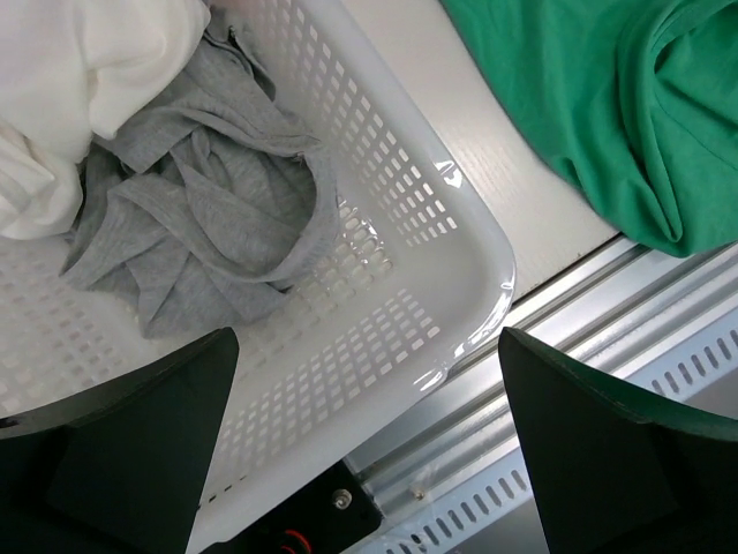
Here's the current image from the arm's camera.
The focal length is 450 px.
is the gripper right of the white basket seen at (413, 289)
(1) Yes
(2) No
2
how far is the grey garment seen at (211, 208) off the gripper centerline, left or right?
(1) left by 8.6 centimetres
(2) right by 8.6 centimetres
1
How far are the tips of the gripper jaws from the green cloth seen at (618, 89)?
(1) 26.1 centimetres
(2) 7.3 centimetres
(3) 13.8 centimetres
1
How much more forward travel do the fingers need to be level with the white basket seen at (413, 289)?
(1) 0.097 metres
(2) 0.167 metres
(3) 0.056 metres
1
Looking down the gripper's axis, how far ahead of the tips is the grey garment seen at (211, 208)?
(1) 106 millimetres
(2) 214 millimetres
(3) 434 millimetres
1
